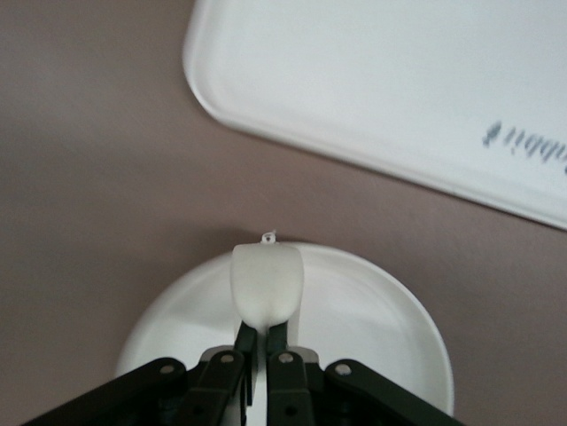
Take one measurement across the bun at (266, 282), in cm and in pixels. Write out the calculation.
Actual size ≈ 3.0 cm
Endpoints: (231, 282), (302, 282)
Size in the image = 302 − 231 = 71 px
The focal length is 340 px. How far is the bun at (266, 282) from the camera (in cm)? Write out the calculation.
Depth = focal length × actual size ÷ size in the image = 340 × 3.0 ÷ 71 = 14.4 cm
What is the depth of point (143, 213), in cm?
20.8
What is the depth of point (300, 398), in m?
0.09
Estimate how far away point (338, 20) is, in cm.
20.2
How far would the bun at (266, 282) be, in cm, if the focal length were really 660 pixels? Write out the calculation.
Depth = focal length × actual size ÷ size in the image = 660 × 3.0 ÷ 71 = 27.9 cm
